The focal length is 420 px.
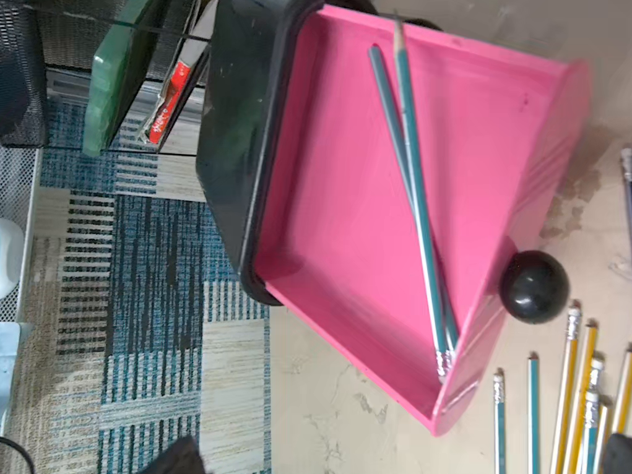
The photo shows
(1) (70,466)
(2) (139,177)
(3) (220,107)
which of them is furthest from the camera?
(2) (139,177)

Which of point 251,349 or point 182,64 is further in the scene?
point 251,349

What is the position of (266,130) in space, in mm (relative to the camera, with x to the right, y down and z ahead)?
(-26, -58, 256)

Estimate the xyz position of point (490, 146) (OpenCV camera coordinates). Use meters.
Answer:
(0.090, -0.043, 0.200)

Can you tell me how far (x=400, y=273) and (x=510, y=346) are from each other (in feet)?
0.41

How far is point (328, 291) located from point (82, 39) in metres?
0.59

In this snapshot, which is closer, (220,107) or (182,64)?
(220,107)

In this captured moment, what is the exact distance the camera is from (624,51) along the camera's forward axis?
0.742 ft

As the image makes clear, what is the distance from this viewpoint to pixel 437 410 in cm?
19.1

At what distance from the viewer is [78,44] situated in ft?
2.27

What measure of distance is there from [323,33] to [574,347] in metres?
0.25

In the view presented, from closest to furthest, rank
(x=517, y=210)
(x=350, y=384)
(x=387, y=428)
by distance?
(x=517, y=210) < (x=387, y=428) < (x=350, y=384)

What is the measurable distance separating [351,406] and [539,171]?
1.394ft

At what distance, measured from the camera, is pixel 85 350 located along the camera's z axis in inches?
29.86

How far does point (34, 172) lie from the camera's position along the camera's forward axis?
70.5 cm

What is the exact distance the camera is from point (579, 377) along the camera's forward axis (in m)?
0.24

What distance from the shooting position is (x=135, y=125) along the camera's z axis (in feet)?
2.58

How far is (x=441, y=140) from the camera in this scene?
22.1 cm

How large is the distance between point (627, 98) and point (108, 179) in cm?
80.0

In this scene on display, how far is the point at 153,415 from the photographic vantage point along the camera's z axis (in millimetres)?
777

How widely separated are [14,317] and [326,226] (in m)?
0.54

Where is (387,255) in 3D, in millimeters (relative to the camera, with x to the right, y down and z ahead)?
(46, 11, 258)

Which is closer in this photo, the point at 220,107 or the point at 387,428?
the point at 220,107
